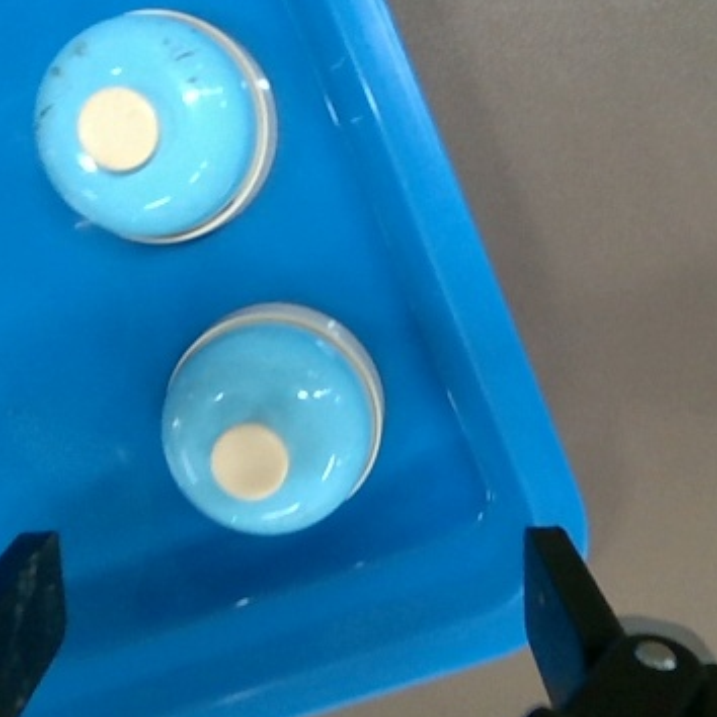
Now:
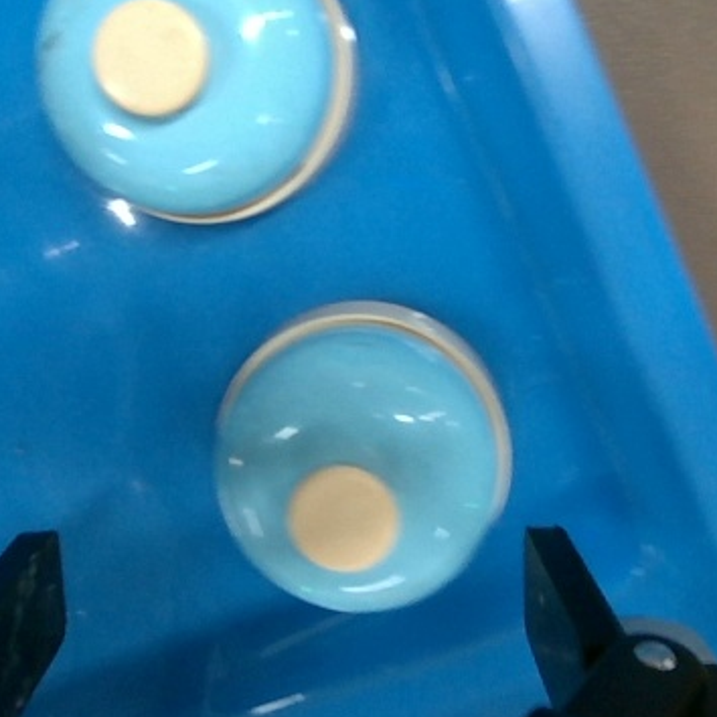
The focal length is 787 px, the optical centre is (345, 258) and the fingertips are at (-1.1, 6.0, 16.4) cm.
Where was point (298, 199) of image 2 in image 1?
[233, 222]
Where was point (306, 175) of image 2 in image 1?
[236, 206]
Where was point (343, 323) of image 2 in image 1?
[258, 319]
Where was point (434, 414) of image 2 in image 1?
[318, 386]
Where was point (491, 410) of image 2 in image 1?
[370, 384]
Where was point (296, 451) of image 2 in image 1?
[218, 414]
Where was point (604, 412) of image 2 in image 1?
[454, 390]
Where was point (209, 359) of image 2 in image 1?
[162, 346]
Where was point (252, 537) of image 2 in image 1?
[187, 479]
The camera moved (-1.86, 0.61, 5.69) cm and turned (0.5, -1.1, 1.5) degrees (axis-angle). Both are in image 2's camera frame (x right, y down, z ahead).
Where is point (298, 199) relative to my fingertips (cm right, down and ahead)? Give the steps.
Match in image 1: (233, 222)
Lens distortion: small
Corrected for the turn = (233, 222) rotated by (-0.5, 1.1, -1.5) degrees = (248, 232)
Disparity in x = 248 - 298 = -50 px
Pixels from centre = 248 - 345 = -97 px
Depth = (focal length * move right - pixels from centre * move ahead) / disparity = (787 * (-1.86) - (-97) * 5.69) / (-50) = (-1463.82 - (-551.93)) / (-50) = -911.89 / (-50) = 18.2 cm
Right of the camera = (x - centre x) * depth / focal length = (298 - 345) * 18.2 / 787 = -1.1 cm
Down from the camera = (y - centre y) * depth / focal length = (199 - 258) * 18.2 / 787 = -1.4 cm
Offset = (right, down, depth) - fingertips = (-1.1, -1.4, 18.2) - (-1.1, 6.0, 16.4) = (0.0, -7.4, 1.8) cm
Between the fingers? no
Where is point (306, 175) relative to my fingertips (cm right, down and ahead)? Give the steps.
Match in image 1: (236, 206)
Lens distortion: small
Corrected for the turn = (236, 206) rotated by (-0.5, 1.1, -1.5) degrees = (250, 216)
Disparity in x = 250 - 306 = -56 px
Pixels from centre = 250 - 345 = -95 px
Depth = (focal length * move right - pixels from centre * move ahead) / disparity = (787 * (-1.86) - (-95) * 5.69) / (-56) = (-1463.82 - (-540.55)) / (-56) = -923.27 / (-56) = 16.5 cm
Right of the camera = (x - centre x) * depth / focal length = (306 - 345) * 16.5 / 787 = -0.8 cm
Down from the camera = (y - centre y) * depth / focal length = (175 - 258) * 16.5 / 787 = -1.7 cm
Offset = (right, down, depth) - fingertips = (-0.8, -1.7, 16.5) - (-1.1, 6.0, 16.4) = (0.3, -7.7, 0.1) cm
Between the fingers? no
